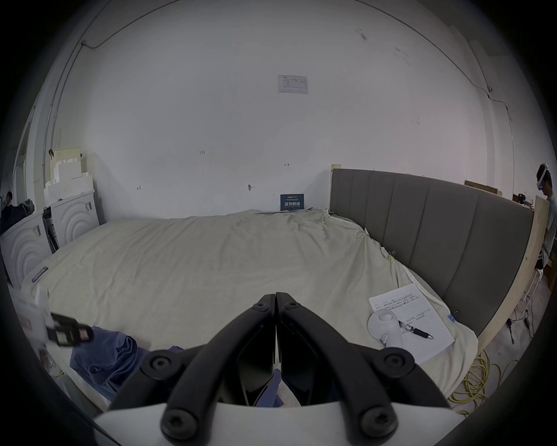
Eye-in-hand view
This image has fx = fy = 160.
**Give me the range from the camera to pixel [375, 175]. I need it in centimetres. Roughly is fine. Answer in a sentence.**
From where the picture was taken, pixel [375, 175] is about 59 centimetres away.

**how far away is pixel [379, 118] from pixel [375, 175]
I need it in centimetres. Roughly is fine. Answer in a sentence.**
Measured point to point, pixel [375, 175] and pixel [379, 118] are 94 centimetres apart.

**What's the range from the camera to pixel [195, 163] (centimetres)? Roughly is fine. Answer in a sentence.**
In camera coordinates, pixel [195, 163] has a depth of 106 centimetres.

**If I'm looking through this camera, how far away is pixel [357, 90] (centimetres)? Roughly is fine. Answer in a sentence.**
In this image, the depth of pixel [357, 90] is roughly 96 centimetres.

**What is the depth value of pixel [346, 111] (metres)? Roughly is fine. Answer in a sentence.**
The z-distance from the camera to pixel [346, 111] is 1.02 metres.

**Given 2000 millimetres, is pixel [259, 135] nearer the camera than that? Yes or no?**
yes

